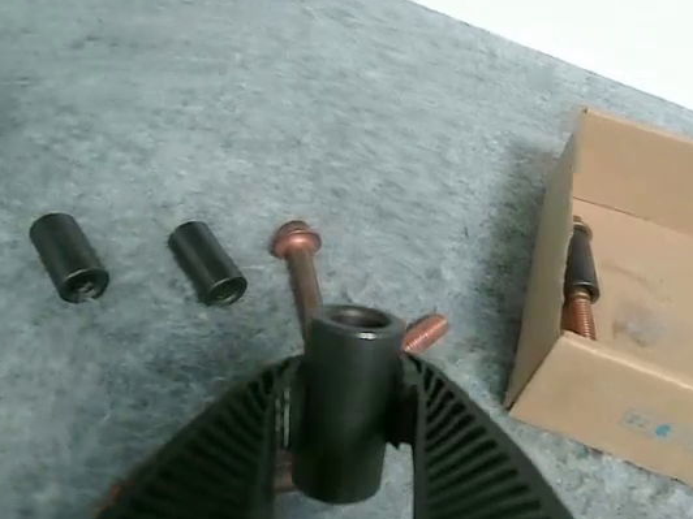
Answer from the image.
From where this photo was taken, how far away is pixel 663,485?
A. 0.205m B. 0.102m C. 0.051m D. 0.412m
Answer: A.
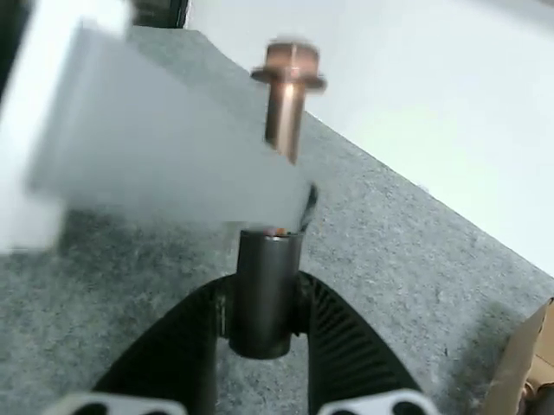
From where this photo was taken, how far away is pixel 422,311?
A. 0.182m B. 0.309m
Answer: B.
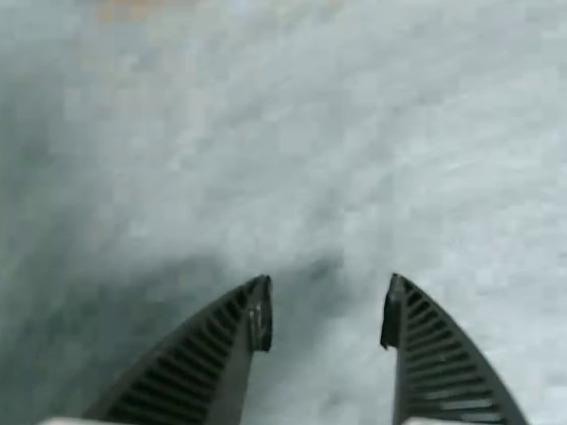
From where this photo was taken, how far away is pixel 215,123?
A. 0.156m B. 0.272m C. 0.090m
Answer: A.
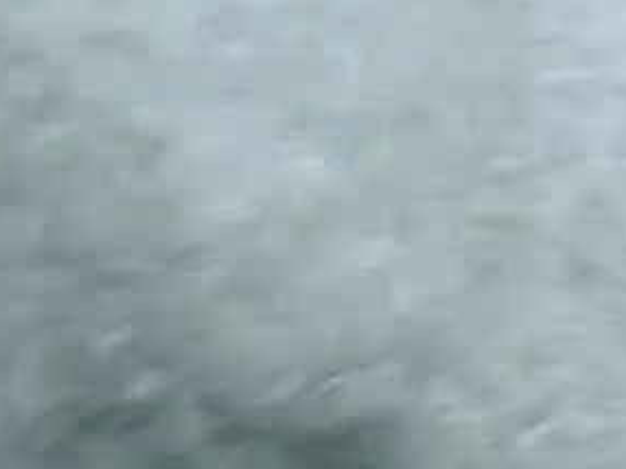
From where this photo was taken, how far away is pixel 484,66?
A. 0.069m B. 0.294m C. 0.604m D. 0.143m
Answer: B.
